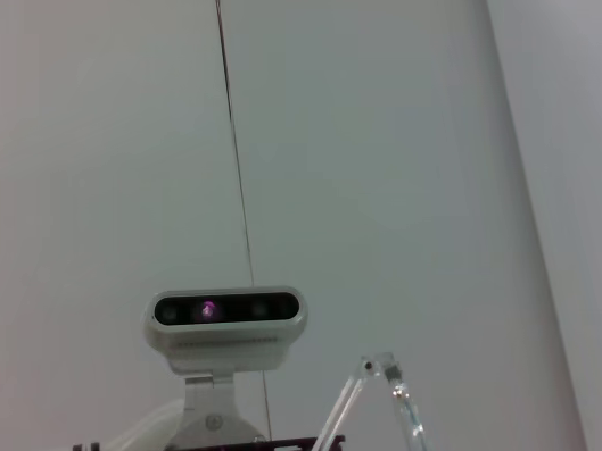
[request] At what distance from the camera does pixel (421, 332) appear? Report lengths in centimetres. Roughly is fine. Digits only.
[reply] 85
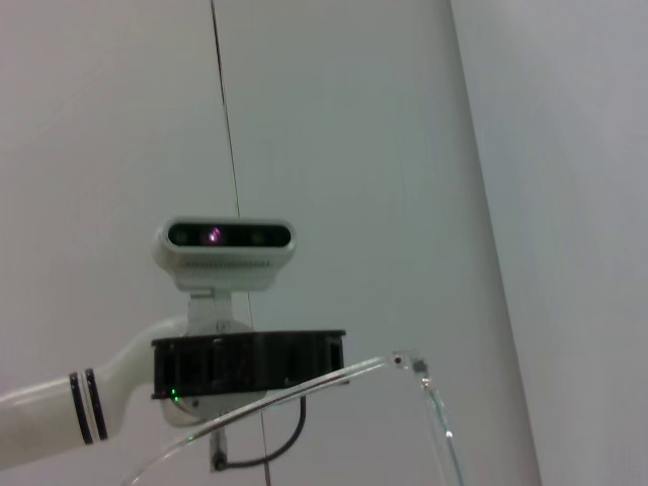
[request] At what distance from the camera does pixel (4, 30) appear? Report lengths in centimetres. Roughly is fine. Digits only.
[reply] 82
